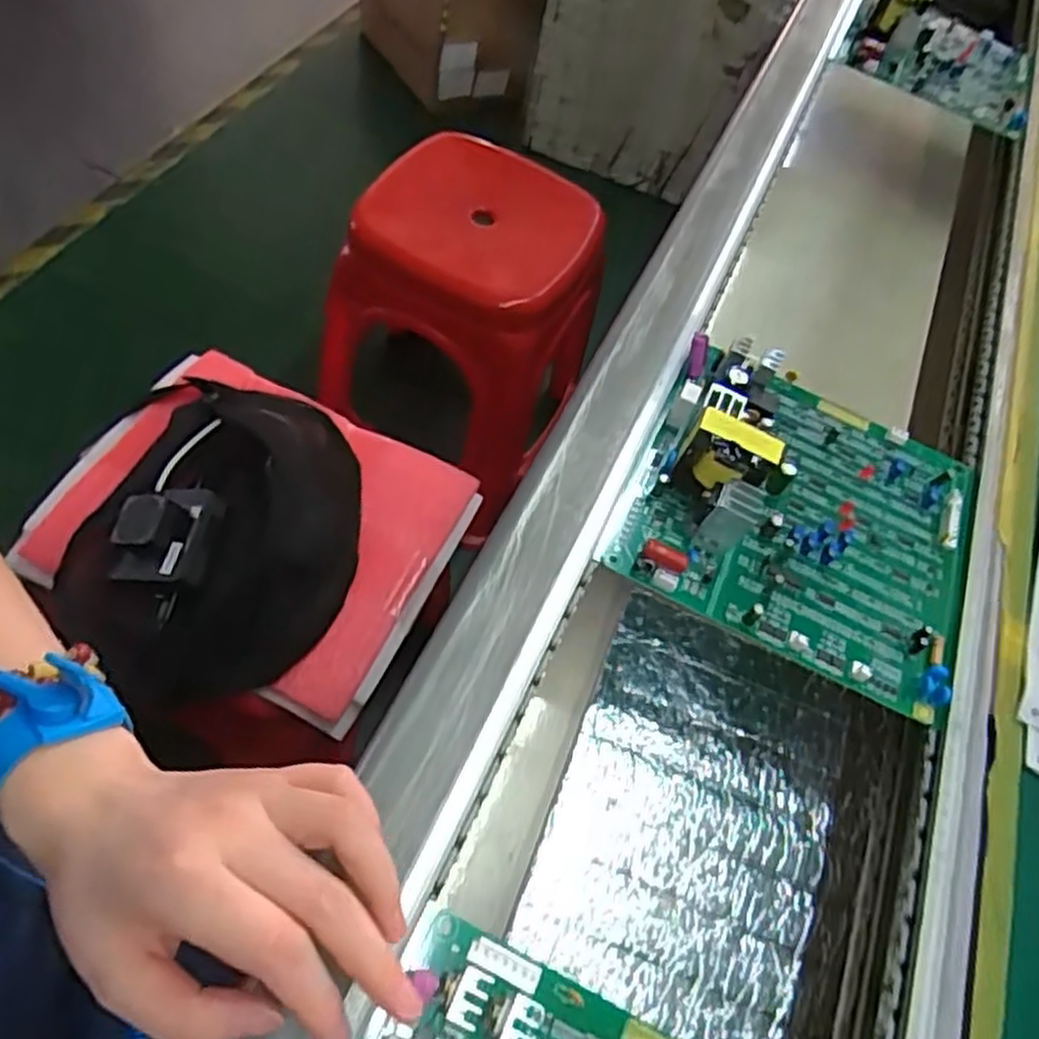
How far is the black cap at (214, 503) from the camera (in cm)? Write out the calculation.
Edge pixels: (327, 415), (118, 694)
True size ~ 28.1 cm
Apparent size = sqrt((327 - 118)**2 + (694 - 415)**2) = 349 px
Focal length ~ 770 px
Depth = focal length * true size / apparent size = 770 * 28.1 / 349 = 62.0 cm
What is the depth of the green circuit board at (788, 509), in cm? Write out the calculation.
Edge pixels: (648, 448), (959, 604)
True size ~ 18.4 cm
Apparent size = sqrt((959 - 648)**2 + (604 - 448)**2) = 348 px
Depth = focal length * true size / apparent size = 770 * 18.4 / 348 = 40.7 cm
